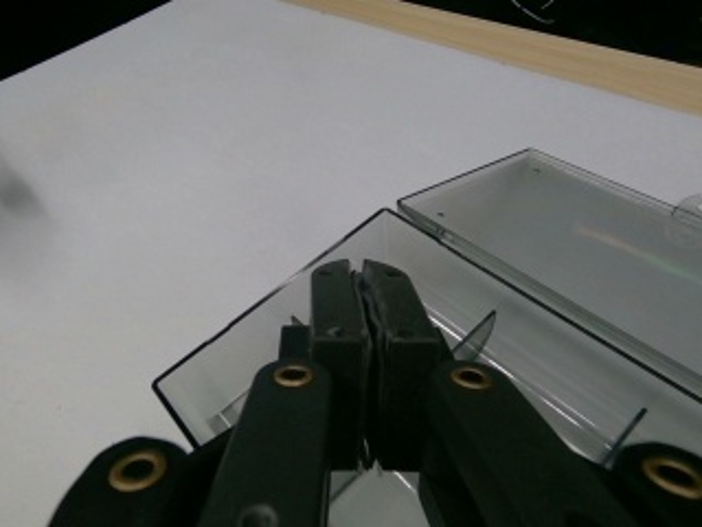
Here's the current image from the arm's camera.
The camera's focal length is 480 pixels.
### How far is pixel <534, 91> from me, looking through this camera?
0.333 metres

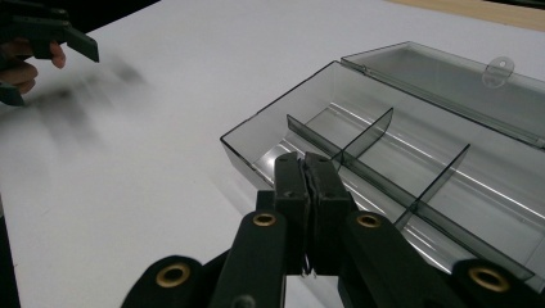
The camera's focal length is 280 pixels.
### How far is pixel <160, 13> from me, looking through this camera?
0.517 metres

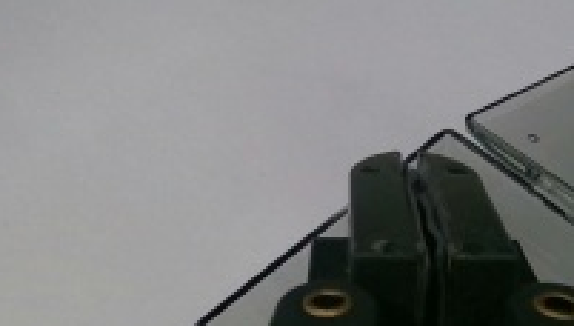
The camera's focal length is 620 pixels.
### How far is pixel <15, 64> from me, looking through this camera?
0.324 metres

